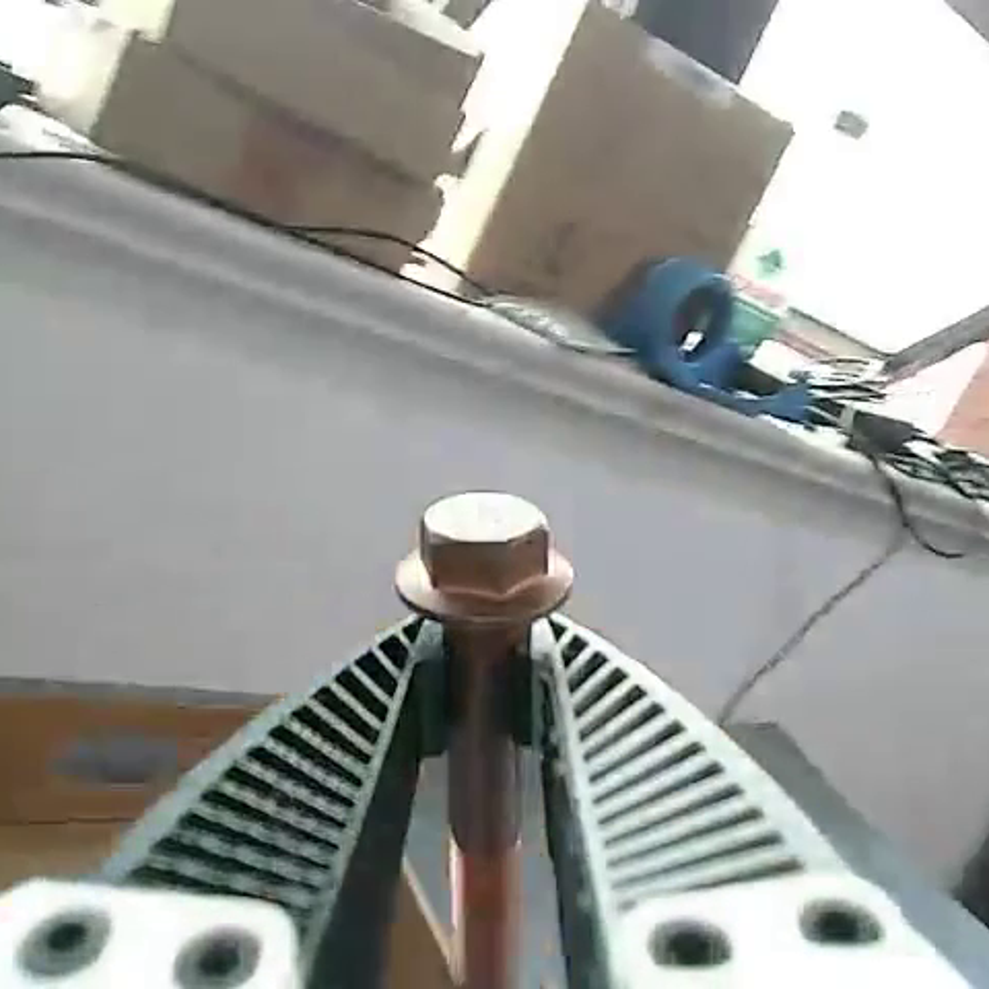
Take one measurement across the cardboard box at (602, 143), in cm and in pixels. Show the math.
Actual span ≈ 15.8 cm
Opposite edges: (529, 295), (653, 39)
Span in pixels = √((653 - 529)² + (295 - 39)²) = 284 px
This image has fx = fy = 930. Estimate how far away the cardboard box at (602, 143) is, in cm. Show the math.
Distance from the camera = focal length · actual span / span in pixels = 930 · 15.8 / 284 = 51.7 cm
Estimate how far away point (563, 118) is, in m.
0.527
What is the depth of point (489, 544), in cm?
11.4
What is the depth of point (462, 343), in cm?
51.0
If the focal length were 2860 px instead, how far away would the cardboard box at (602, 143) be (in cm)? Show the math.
Distance from the camera = focal length · actual span / span in pixels = 2860 · 15.8 / 284 = 159.1 cm
